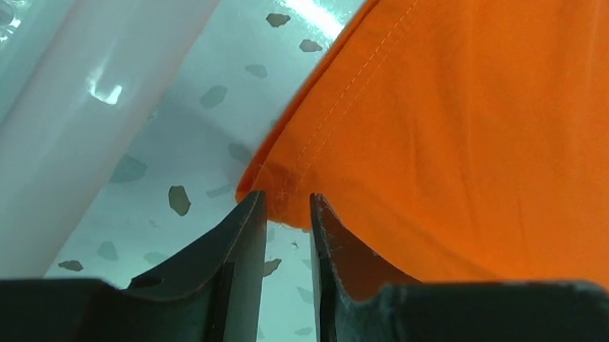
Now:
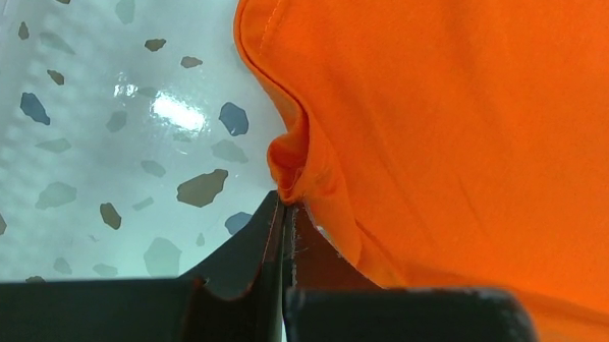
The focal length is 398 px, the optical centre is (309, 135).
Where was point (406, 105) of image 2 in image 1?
[497, 126]
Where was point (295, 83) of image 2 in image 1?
[408, 88]
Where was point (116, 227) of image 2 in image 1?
[182, 214]
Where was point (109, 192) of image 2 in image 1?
[184, 174]
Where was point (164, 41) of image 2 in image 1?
[288, 17]
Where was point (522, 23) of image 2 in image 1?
[608, 68]
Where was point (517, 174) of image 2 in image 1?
[566, 202]
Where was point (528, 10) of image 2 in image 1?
out of view
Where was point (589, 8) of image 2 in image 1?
out of view
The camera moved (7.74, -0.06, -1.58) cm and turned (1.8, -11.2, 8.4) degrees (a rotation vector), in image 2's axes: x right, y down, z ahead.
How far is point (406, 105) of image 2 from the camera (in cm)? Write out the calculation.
In image 1: (497, 126)
Lens distortion: small
With the camera's turn undone = (497, 126) rotated by (-1.8, 11.2, -8.4) degrees = (600, 101)
Shift in x = 600 − 406 = 194 px
Pixels from centre = 600 − 309 = 291 px
Depth = (focal length × move right − pixels from centre × move ahead) / shift = (398 × 7.74 − 291 × (-1.58)) / 194 = (3080.52 − (-459.78)) / 194 = 3540.3 / 194 = 18.2 cm
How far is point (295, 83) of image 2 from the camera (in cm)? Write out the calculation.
In image 1: (408, 88)
Lens distortion: small
With the camera's turn undone = (408, 88) rotated by (-1.8, 11.2, -8.4) degrees = (487, 77)
Shift in x = 487 − 295 = 192 px
Pixels from centre = 487 − 309 = 178 px
Depth = (focal length × move right − pixels from centre × move ahead) / shift = (398 × 7.74 − 178 × (-1.58)) / 192 = (3080.52 − (-281.24)) / 192 = 3361.76 / 192 = 17.5 cm
